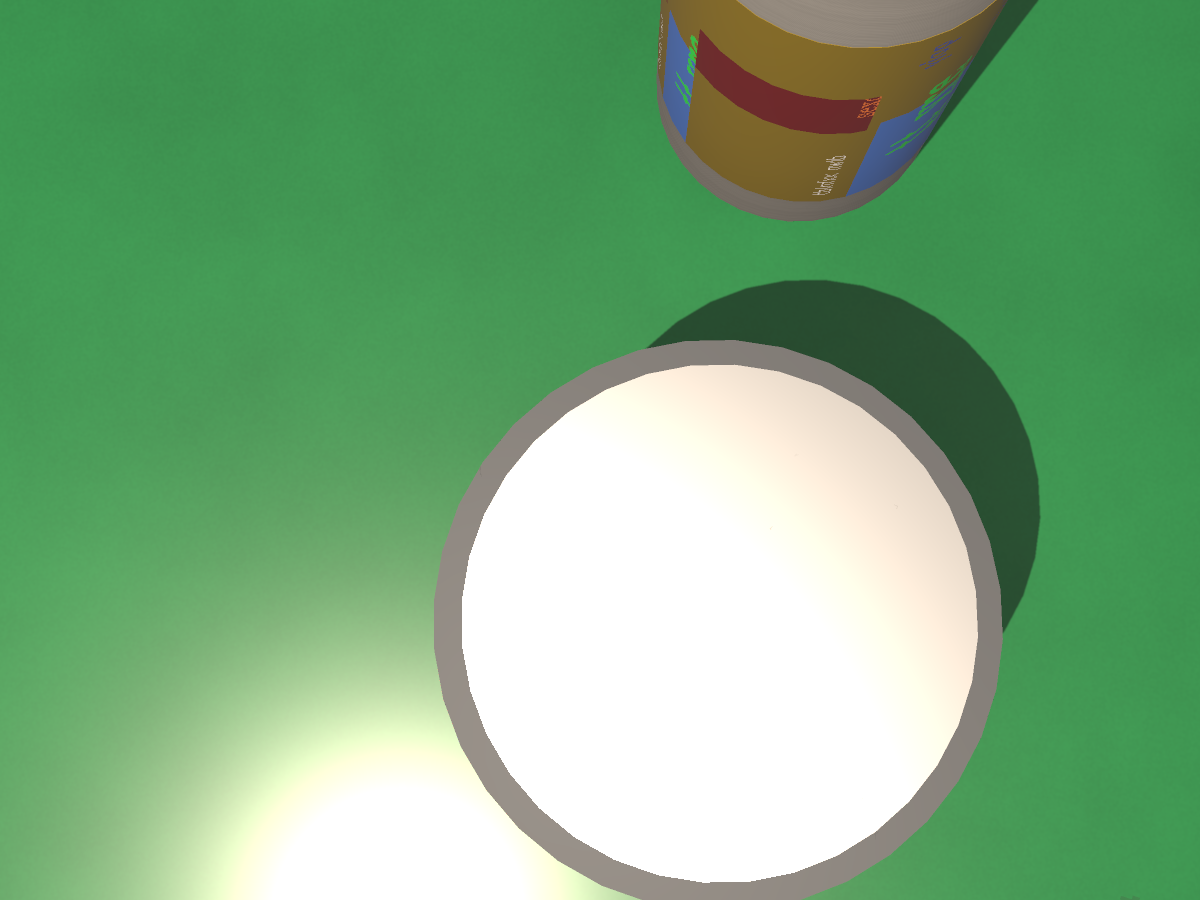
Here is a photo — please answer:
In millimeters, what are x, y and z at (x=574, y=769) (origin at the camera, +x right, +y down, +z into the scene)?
(-3, 40, 226)

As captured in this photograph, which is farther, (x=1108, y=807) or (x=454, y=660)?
(x=1108, y=807)

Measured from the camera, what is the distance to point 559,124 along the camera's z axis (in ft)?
1.149

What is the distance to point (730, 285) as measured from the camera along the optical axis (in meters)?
0.346

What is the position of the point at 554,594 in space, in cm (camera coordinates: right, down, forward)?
(-0.6, 1.9, 22.9)

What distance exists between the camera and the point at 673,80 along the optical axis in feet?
1.032

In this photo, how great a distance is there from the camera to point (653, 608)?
0.229 metres

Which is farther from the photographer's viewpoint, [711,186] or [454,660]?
[711,186]

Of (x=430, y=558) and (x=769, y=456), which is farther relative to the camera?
(x=430, y=558)

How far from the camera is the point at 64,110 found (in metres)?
0.351

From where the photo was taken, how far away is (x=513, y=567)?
0.229m

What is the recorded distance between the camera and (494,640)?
0.228m

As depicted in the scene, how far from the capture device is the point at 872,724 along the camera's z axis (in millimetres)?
227

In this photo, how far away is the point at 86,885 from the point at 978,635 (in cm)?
18.7

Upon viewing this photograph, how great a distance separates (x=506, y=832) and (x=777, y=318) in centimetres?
11.0
